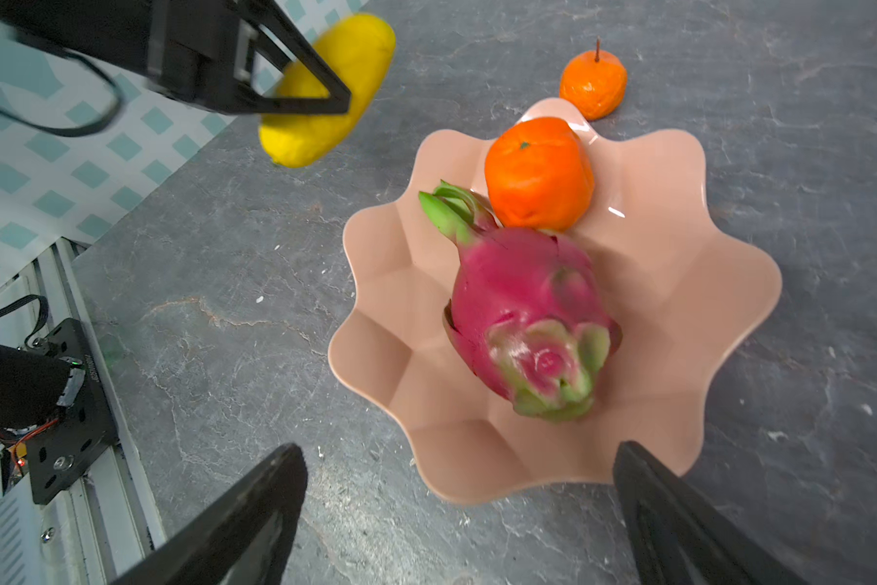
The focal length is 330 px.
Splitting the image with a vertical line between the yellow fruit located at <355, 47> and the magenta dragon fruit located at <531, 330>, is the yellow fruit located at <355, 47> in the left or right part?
left
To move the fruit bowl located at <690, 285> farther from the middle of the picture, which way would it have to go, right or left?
right
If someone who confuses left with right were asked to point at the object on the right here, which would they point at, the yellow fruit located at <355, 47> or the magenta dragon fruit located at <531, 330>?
the yellow fruit
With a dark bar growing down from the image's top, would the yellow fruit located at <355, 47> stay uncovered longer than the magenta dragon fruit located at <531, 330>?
no
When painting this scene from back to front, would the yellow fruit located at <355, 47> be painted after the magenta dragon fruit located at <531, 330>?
no
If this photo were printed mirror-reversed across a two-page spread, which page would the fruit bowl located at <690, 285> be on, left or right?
left
